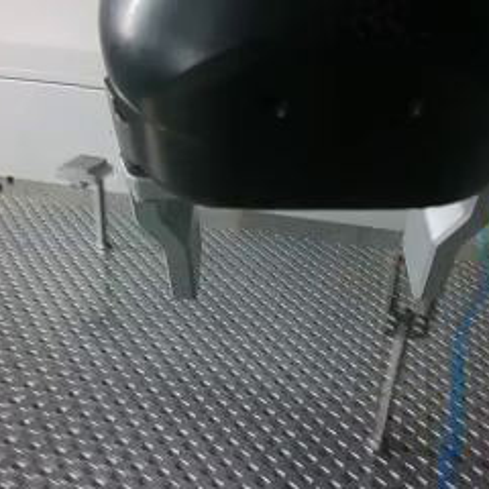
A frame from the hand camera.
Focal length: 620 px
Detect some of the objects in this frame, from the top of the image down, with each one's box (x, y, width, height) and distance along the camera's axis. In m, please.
- metal T-shaped peg: [57, 155, 57, 96]; 0.638 m
- metal rod: [96, 181, 14, 70]; 0.695 m
- metal rod: [371, 314, 43, 138]; 0.422 m

